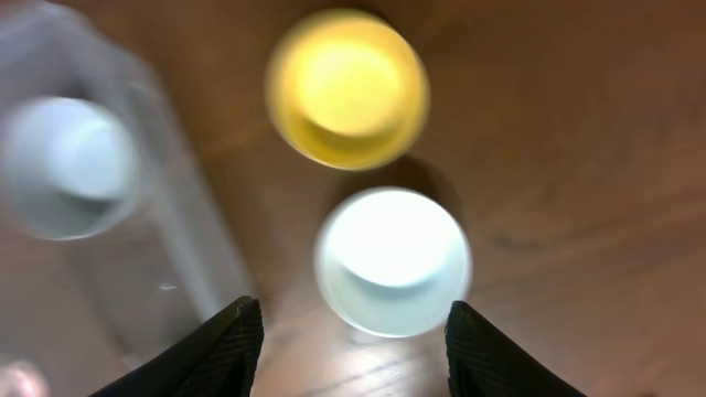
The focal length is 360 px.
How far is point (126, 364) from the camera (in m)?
0.362
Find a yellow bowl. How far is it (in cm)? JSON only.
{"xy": [346, 75], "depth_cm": 32.5}
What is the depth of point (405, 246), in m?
0.329
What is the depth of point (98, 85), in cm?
34.2
